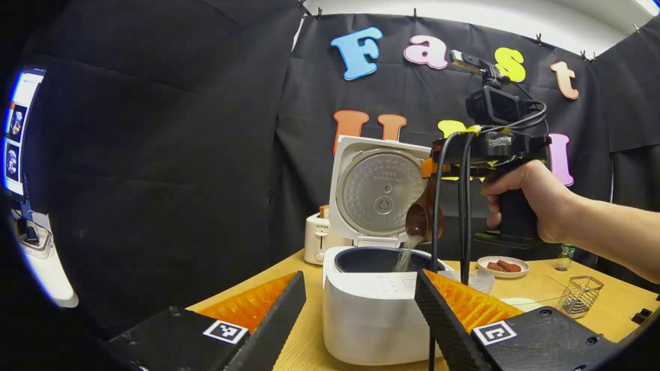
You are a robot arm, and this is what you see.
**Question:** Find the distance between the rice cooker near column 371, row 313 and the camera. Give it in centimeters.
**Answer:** 18 cm.

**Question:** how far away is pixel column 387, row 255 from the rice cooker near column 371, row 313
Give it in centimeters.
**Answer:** 28 cm.

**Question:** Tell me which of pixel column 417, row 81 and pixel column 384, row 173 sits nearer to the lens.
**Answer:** Pixel column 384, row 173.

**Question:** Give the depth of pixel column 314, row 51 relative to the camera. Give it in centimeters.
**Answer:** 100 cm.

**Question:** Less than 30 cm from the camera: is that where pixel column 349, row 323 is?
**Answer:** Yes.

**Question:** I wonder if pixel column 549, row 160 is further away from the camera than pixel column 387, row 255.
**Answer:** Yes.

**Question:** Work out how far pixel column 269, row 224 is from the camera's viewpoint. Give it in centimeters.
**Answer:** 101 cm.

